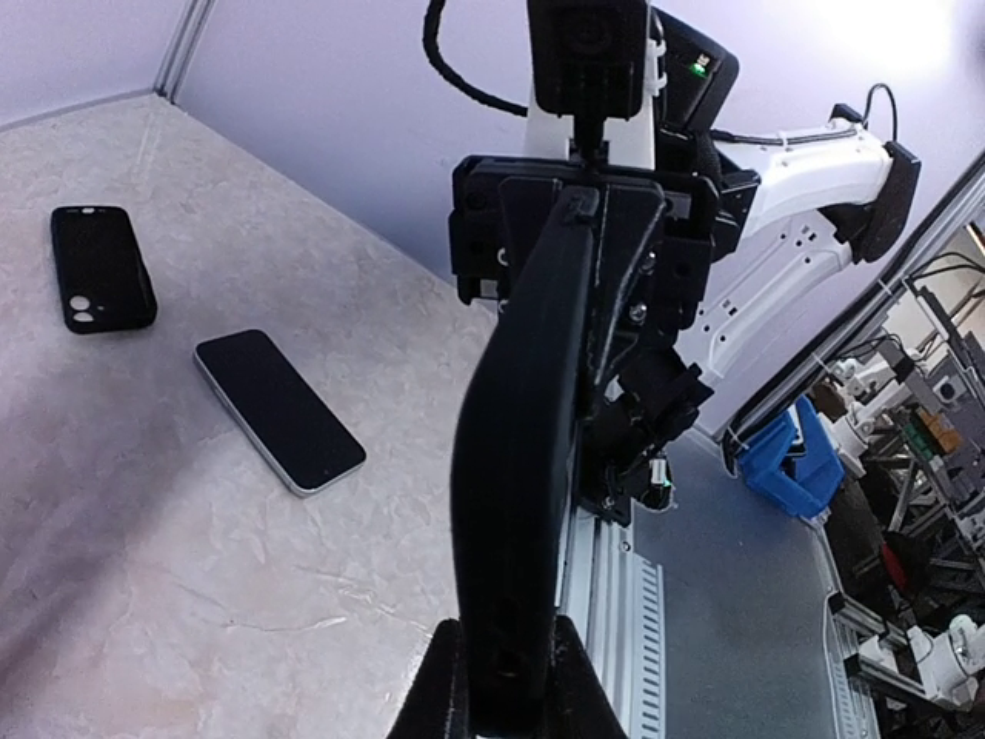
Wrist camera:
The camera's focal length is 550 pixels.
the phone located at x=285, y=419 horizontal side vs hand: Left
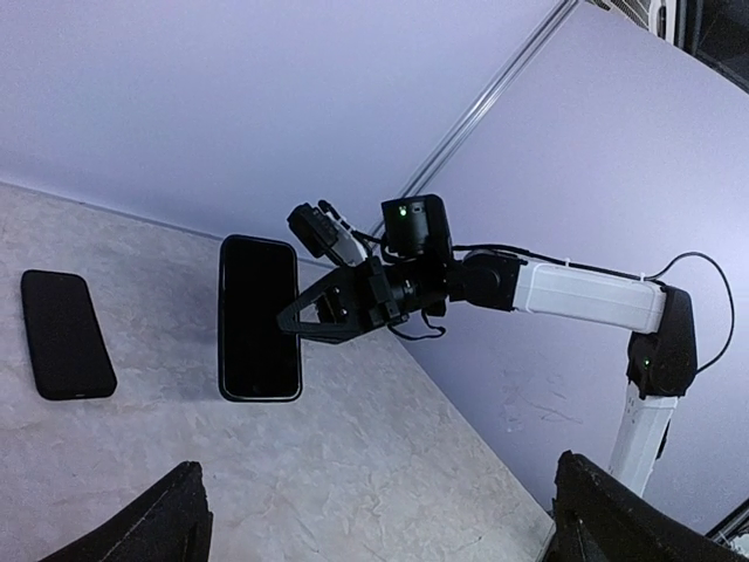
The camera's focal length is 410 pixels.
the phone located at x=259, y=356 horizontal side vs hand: Left
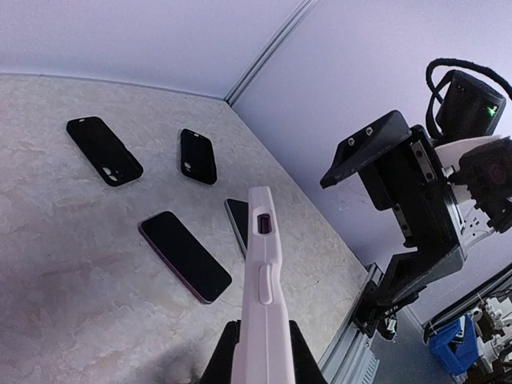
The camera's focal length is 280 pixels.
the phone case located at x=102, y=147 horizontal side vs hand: Left
